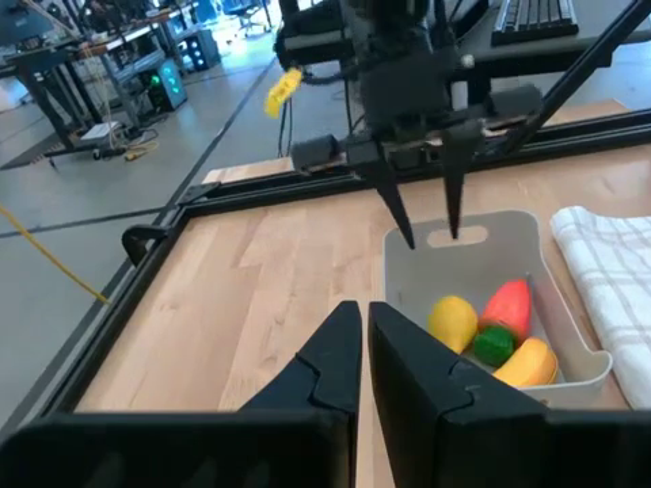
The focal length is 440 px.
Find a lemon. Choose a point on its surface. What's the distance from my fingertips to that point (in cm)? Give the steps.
Where the fingertips would meet: pixel (367, 325), depth ≈ 11.0 cm
Lemon: pixel (453, 313), depth ≈ 37.7 cm
Forward = object depth − fingertip depth = 37.7 − 11.0 = 26.7 cm
Right of the fingertips ≈ 9.9 cm
Down from the fingertips ≈ 3.7 cm
Straight-line distance = √(forward² + right² + down²) = √(26.7² + 9.9² + 3.7²) = 28.7 cm
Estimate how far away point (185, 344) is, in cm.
47.8
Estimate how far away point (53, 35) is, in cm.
367.1
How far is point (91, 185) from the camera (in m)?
3.513
